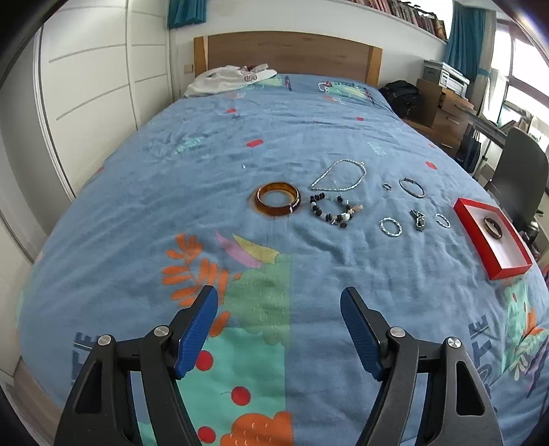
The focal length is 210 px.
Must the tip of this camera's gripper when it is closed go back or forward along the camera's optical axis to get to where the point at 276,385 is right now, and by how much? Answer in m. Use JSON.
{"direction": "forward", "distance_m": 0.040}

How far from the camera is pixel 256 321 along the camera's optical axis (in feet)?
0.701

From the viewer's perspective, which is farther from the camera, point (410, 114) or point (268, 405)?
point (410, 114)

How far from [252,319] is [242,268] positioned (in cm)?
6.9

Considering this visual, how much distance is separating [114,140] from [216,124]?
31.03 inches

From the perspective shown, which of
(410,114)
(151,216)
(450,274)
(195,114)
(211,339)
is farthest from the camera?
(410,114)

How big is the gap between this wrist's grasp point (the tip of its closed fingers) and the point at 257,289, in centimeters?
11.6

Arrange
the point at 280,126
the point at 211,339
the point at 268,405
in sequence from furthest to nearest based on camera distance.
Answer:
the point at 280,126 → the point at 211,339 → the point at 268,405

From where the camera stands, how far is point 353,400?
6.12 inches

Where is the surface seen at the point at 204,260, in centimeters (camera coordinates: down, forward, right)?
(3.5, 26.5, -9.7)

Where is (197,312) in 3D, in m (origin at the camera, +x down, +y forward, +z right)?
(0.035, 0.086, -0.037)

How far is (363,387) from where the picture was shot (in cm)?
16.4

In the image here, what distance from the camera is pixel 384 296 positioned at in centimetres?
23.7

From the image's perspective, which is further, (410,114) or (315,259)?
(410,114)

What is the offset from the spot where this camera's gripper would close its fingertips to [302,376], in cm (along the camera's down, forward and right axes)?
(10.8, 4.5, 2.4)

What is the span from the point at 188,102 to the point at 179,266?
1.083 m

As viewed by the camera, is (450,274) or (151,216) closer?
(450,274)

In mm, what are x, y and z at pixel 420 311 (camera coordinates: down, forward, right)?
(102, 217, 185)

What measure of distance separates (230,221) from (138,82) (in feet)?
4.770

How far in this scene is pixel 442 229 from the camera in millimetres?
314

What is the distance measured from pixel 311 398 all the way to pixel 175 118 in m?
0.945

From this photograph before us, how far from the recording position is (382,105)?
111.3 cm

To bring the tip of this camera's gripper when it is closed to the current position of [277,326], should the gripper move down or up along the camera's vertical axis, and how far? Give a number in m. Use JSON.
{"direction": "down", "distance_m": 0.065}

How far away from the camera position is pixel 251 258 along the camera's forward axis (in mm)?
268

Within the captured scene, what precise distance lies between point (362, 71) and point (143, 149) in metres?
1.763

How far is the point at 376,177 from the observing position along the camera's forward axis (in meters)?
0.416

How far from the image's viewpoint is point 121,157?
0.490 m
